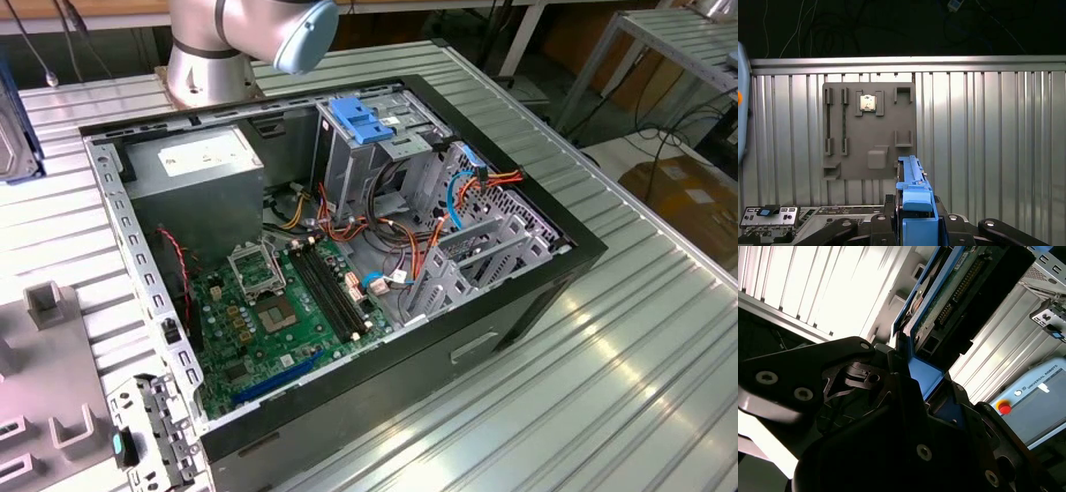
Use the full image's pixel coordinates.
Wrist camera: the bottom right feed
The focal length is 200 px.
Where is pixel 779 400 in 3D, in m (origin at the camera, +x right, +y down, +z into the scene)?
(-0.038, 0.010, 0.063)

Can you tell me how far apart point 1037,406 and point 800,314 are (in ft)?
2.076

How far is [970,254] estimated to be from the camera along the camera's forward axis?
116mm

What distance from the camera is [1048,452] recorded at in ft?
6.233

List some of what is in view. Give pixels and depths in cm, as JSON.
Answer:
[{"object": "button", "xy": [1004, 408], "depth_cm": 50.7}]

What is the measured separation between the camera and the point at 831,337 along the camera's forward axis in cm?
48.1

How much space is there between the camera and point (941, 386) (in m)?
0.135

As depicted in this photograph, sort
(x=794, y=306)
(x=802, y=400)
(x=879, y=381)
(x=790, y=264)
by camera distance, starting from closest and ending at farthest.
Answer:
1. (x=802, y=400)
2. (x=879, y=381)
3. (x=790, y=264)
4. (x=794, y=306)

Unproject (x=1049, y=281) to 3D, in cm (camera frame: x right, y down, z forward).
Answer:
(20.2, -11.7, 27.3)

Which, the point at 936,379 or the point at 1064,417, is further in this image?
the point at 1064,417

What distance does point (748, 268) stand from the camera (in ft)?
1.345

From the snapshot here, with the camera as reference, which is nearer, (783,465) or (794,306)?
(783,465)

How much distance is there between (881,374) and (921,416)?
41mm

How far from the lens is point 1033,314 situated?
1.041 feet

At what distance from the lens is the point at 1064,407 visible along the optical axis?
1.748 feet

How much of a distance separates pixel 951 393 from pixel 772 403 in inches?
3.64

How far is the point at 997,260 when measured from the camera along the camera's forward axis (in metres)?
0.106

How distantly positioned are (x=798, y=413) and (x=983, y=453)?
7.0cm
